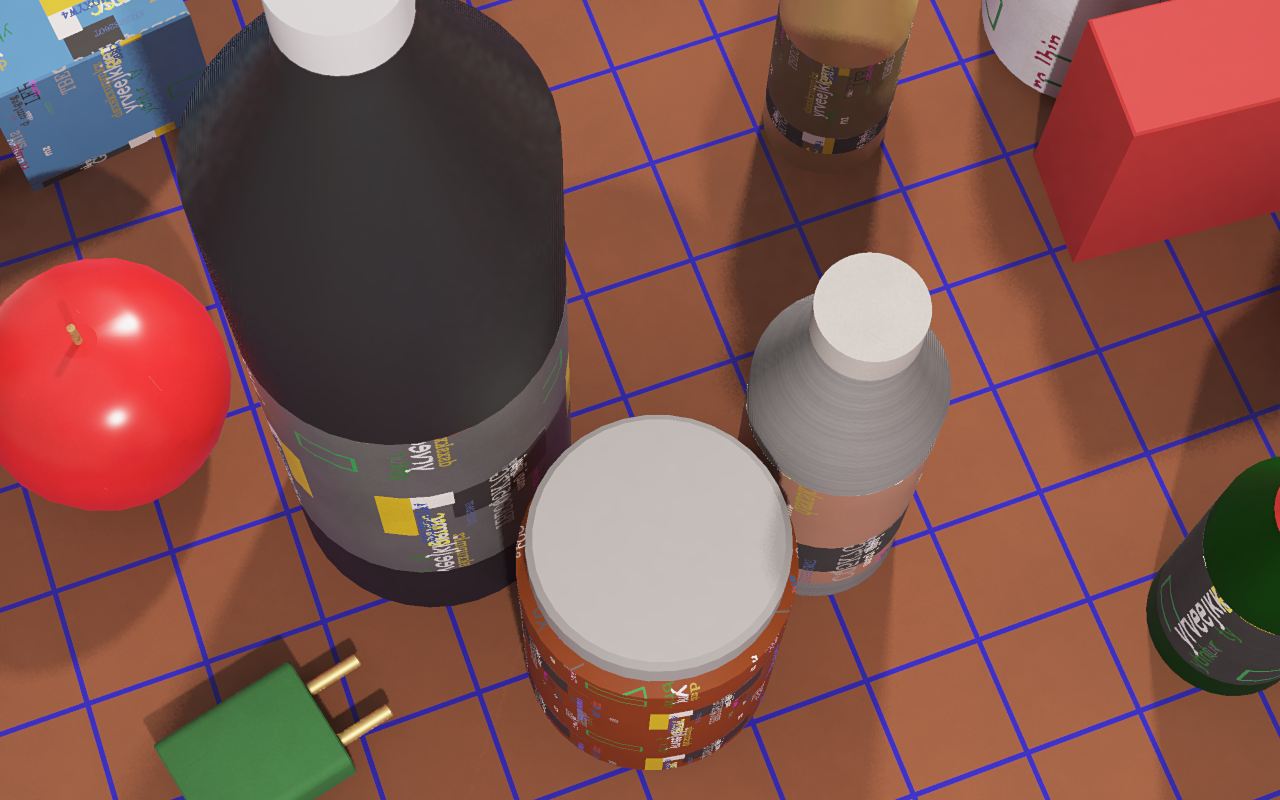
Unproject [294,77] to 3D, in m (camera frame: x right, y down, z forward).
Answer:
(-0.070, -0.065, 0.461)

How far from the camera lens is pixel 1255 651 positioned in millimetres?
666

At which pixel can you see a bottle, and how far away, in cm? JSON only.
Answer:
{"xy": [848, 413], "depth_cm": 59.5}

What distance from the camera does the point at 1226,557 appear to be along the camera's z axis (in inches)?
25.20

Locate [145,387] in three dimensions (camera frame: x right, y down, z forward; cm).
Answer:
(-14.7, -0.4, 67.4)

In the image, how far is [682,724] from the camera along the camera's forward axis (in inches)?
25.24

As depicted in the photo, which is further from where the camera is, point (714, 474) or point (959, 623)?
point (959, 623)

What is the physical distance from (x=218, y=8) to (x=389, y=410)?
293mm

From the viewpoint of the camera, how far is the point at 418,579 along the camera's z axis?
69.1 centimetres

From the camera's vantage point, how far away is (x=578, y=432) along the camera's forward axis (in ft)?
2.436

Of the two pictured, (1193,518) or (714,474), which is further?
(1193,518)

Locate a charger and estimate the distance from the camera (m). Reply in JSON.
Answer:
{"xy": [266, 742], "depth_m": 0.685}

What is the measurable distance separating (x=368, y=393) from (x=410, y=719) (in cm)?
19.5

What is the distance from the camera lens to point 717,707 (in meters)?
0.636

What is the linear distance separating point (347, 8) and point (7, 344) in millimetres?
277

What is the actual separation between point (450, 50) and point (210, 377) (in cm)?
24.1

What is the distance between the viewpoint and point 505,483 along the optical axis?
0.633 metres

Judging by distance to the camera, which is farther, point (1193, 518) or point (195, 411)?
point (1193, 518)

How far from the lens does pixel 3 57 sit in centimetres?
71.4
